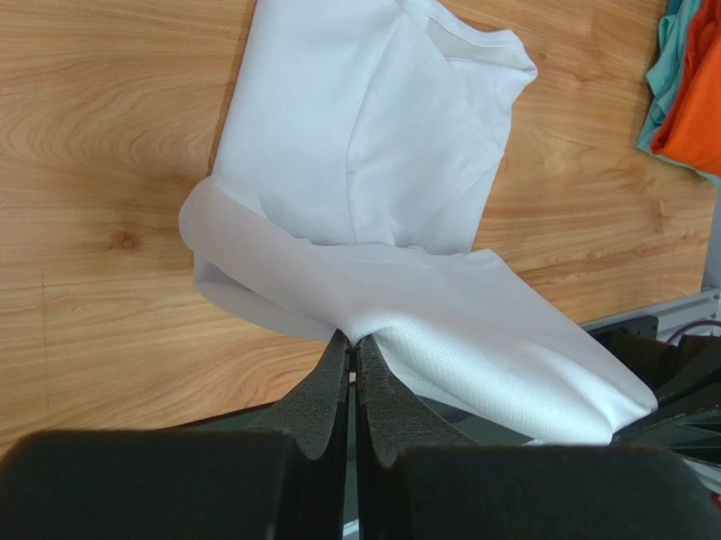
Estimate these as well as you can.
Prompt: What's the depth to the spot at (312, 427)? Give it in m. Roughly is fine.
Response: About 0.08 m.

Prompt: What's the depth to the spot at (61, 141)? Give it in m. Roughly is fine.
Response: About 0.24 m.

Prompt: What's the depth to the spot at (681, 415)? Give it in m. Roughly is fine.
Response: About 0.25 m.

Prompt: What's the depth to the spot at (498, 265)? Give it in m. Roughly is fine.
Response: About 0.37 m.

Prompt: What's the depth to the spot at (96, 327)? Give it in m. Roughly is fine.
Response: About 0.26 m.

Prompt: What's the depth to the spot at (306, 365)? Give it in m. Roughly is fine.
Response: About 0.34 m.

